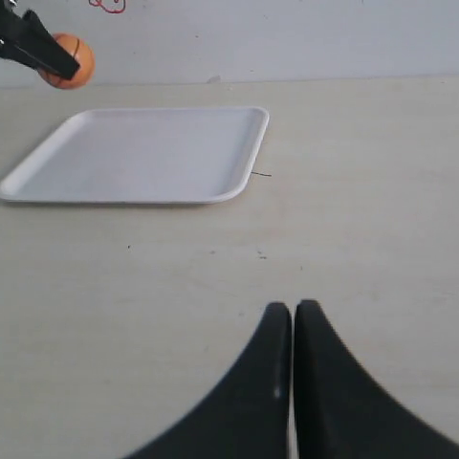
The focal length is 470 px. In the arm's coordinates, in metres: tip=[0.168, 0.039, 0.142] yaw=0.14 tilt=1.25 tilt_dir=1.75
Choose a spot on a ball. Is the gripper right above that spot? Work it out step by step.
Ball: pixel (82, 61)
Spot straight below the gripper: below the picture
Error right in the picture ≈ -0.205 m
Error up in the picture ≈ 0.363 m
Picture right, in the arm's axes = (cos(yaw), sin(yaw)) = (cos(0.14), sin(0.14)) = (0.990, 0.140)
Picture up, in the arm's axes = (-sin(yaw), cos(yaw)) = (-0.140, 0.990)
Move = error right × picture right + error up × picture up = -0.205 × (0.990, 0.140) + 0.363 × (-0.140, 0.990) = (-0.254, 0.331) m
Target = tip + move = (0.168, 0.039) + (-0.254, 0.331) = (-0.086, 0.370) m
Distance to move = √((-0.254)² + 0.331²) = 0.417 m
Lined up (within 0.02 m)? 0.417 ≥ 0.02, so no
